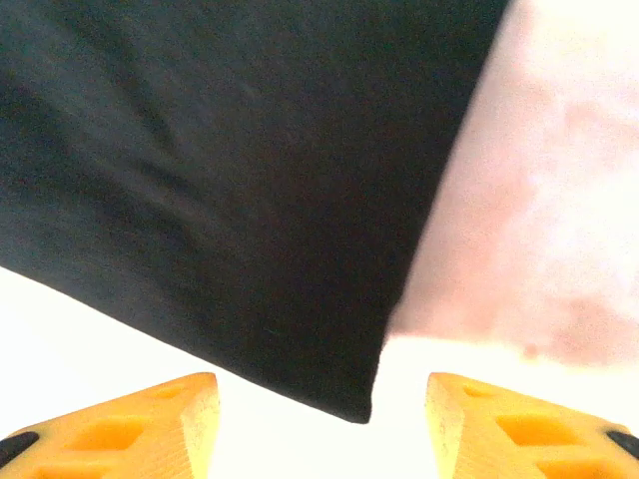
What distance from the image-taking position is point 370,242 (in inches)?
4.24

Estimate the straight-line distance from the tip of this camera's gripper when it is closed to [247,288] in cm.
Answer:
3.3

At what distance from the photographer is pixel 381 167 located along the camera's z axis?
103mm

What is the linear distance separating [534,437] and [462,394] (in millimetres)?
14

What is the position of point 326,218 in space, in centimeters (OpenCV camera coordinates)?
(0.2, -0.7, 10.3)

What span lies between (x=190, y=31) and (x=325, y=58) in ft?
0.136

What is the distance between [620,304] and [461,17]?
0.082 meters

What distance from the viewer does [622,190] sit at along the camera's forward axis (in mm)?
95

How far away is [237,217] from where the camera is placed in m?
0.118

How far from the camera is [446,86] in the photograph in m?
0.098

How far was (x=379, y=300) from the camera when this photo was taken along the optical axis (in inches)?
4.43

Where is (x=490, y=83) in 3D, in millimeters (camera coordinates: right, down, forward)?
(43, -40, 98)

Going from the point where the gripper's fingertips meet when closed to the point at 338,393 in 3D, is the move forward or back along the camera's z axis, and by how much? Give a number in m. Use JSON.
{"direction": "forward", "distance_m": 0.020}

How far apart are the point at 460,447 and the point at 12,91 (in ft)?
0.517

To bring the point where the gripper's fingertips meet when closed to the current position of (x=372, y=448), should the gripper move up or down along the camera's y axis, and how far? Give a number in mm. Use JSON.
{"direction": "down", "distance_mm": 30}

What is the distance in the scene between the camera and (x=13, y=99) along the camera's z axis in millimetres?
122

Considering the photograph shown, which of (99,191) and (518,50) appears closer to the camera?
(518,50)

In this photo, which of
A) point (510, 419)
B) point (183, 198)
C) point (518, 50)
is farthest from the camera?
point (183, 198)

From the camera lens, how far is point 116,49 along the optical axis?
11.5cm

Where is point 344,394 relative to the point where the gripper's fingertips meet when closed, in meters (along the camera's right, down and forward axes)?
(0.007, 0.009, 0.021)

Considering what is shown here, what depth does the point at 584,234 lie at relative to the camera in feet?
0.323

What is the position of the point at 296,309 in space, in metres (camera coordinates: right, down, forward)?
(-0.006, 0.018, 0.108)

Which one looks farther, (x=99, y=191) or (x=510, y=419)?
(x=99, y=191)

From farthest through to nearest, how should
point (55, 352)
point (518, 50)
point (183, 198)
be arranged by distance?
point (55, 352)
point (183, 198)
point (518, 50)

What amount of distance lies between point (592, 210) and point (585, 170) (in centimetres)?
1.0

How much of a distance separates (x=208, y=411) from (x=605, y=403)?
0.103m
